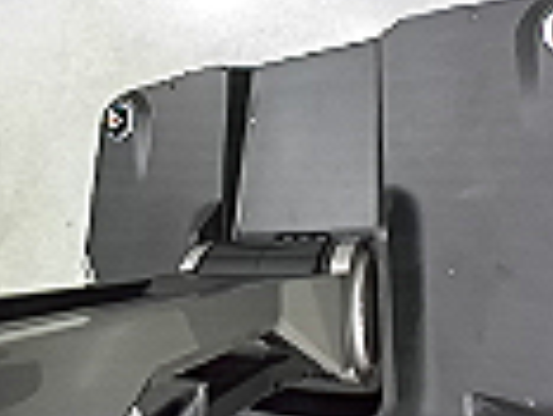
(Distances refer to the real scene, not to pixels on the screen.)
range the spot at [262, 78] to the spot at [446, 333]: 39.0 centimetres
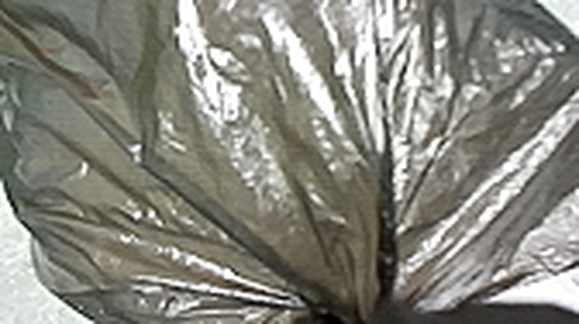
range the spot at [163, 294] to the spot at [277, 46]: 12.6 centimetres
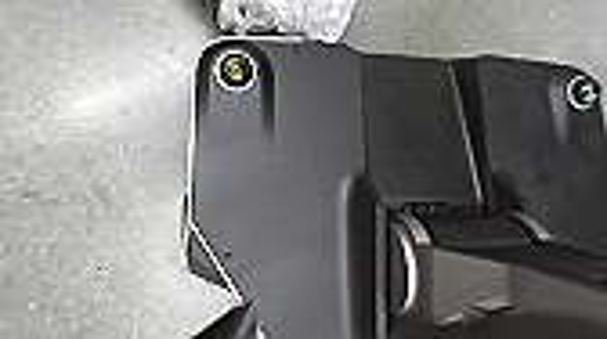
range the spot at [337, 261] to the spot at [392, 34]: 61.0 centimetres
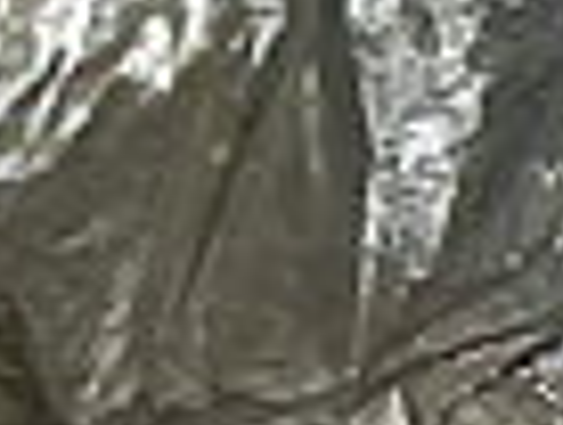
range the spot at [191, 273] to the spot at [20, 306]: 2.8 centimetres
